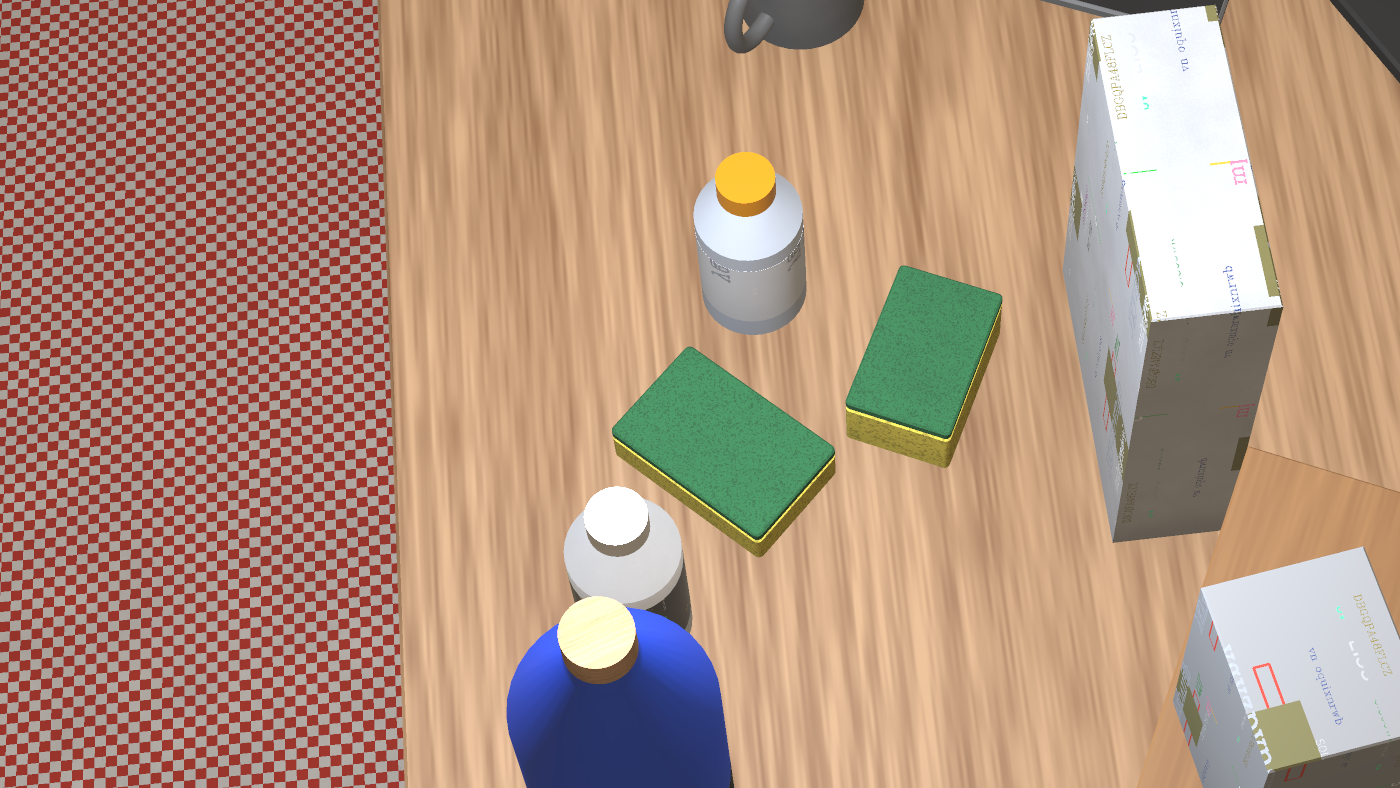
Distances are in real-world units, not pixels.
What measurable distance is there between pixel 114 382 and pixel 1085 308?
1.32 meters

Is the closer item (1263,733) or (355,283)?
(1263,733)

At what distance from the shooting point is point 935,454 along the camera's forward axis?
1.44 metres

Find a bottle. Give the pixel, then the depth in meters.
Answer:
[629,555], 1.325 meters

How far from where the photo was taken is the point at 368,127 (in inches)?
104.12

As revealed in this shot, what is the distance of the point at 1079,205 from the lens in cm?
140.9

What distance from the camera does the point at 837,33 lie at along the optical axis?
1575mm

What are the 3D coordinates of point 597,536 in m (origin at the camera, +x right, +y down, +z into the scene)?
(-0.047, 0.066, 1.313)

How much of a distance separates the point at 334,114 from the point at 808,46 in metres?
1.15

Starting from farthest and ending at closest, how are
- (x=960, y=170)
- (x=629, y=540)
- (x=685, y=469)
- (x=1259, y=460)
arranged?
(x=960, y=170)
(x=685, y=469)
(x=629, y=540)
(x=1259, y=460)

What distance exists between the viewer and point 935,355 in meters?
1.44

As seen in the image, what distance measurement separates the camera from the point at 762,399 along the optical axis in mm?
1448

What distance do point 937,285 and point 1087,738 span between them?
245 mm

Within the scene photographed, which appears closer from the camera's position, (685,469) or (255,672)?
(685,469)

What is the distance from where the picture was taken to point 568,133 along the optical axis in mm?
1562

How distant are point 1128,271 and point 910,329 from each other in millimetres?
196

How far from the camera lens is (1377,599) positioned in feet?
3.51

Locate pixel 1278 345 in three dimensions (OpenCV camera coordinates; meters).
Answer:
(0.301, -0.025, 1.477)
